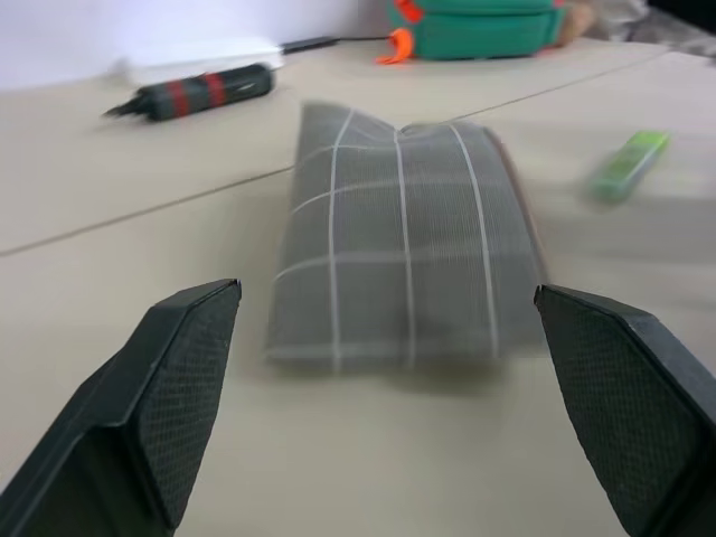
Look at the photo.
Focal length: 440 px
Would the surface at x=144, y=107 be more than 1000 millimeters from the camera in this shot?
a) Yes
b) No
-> b) No
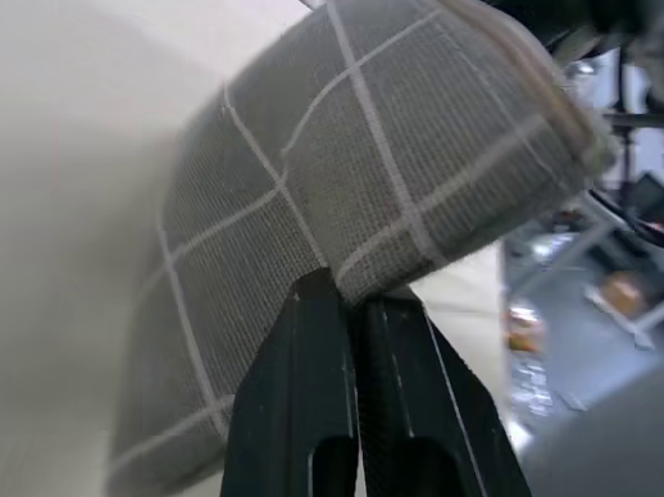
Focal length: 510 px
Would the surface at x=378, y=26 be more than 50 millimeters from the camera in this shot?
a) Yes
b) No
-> a) Yes
